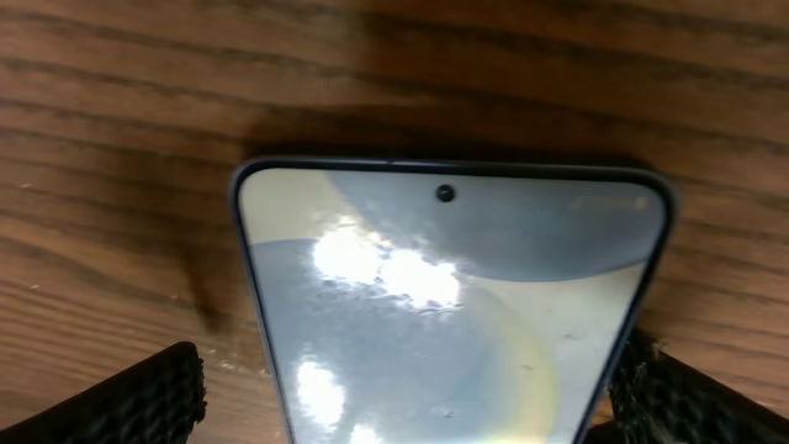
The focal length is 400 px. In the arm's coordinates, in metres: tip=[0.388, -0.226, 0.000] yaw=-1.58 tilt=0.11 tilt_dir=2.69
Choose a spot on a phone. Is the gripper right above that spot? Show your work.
Phone: pixel (450, 276)
Where the gripper would land: (391, 364)
Offset right in the image ≈ 0.011 m
Offset up in the image ≈ 0.028 m
Image right, in the arm's axes = (cos(yaw), sin(yaw)) = (cos(-1.58), sin(-1.58)) = (-0.009, -1.000)
Image up, in the arm's axes = (-sin(yaw), cos(yaw)) = (1.000, -0.009)
Move = offset right * image right + offset up * image up = 0.011 * (-0.009, -1.000) + 0.028 * (1.000, -0.009) = (0.028, -0.011) m
Goal = tip + move = (0.388, -0.226) + (0.028, -0.011) = (0.416, -0.237) m
Distance to move = sqrt(0.028^2 + (-0.011)^2) = 0.030 m
Lined up (within 0.02 m)? 0.030 >= 0.02, so no
